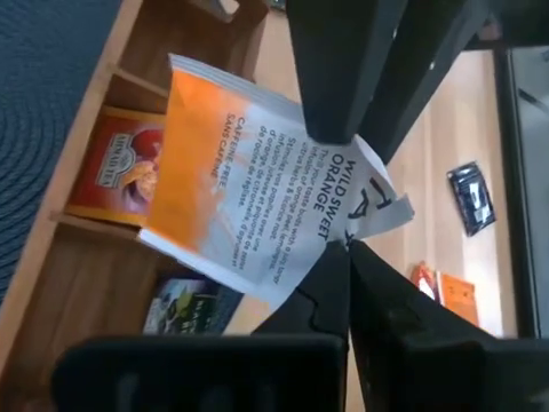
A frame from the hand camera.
Of the orange sachet located at (117, 166) and the orange-and-white tea sachet located at (231, 189), which one is farther from the camera? -> The orange sachet
From where this photo was taken, how far away is pixel (121, 73)? (in millimeters) -> About 189 millimetres
Estimate the distance that separates the orange-and-white tea sachet located at (231, 189) and pixel (121, 73). (in millimeters) -> About 116 millimetres
How far away does pixel (370, 353) sit from the point where this was shot? (in millimeters) -> About 73 millimetres
Quick one: depth of pixel (316, 26)? (in millimeters) -> About 87 millimetres
